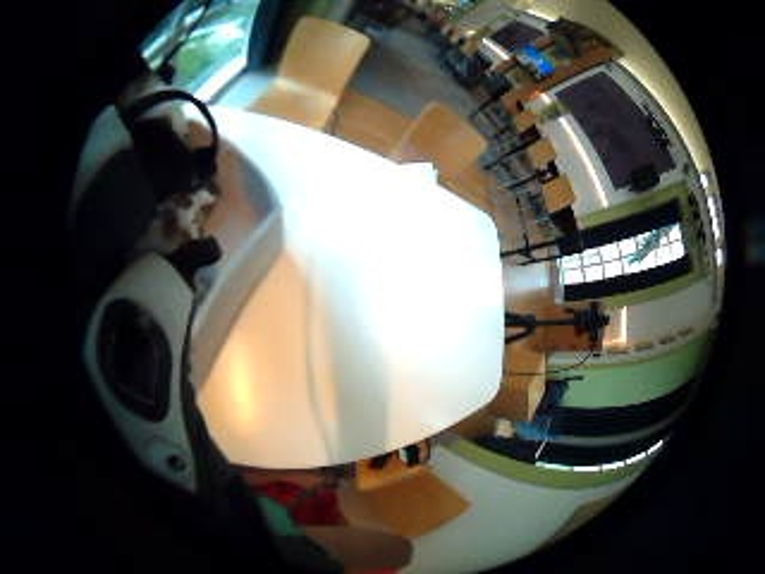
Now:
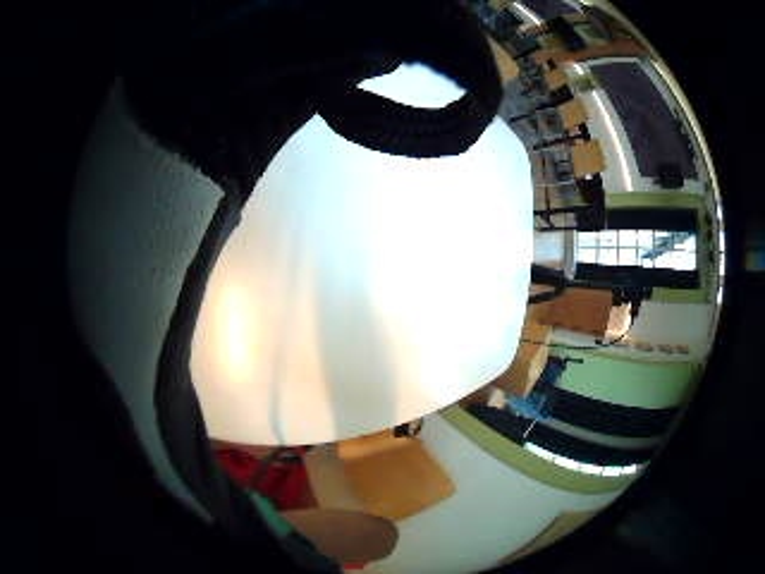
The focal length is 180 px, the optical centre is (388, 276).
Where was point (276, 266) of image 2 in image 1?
[328, 355]
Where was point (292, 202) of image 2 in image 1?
[331, 317]
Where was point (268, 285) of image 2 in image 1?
[326, 366]
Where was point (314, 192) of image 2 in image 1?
[342, 309]
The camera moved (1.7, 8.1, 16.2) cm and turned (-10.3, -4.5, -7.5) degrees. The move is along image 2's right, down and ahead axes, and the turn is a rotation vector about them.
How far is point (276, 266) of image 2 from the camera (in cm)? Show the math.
Match in image 1: (328, 355)
Lens distortion: too large to triangulate
Depth ~ 16.3 cm
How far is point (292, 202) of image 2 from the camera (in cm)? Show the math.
Match in image 1: (331, 317)
Lens distortion: too large to triangulate
Depth ~ 16.5 cm
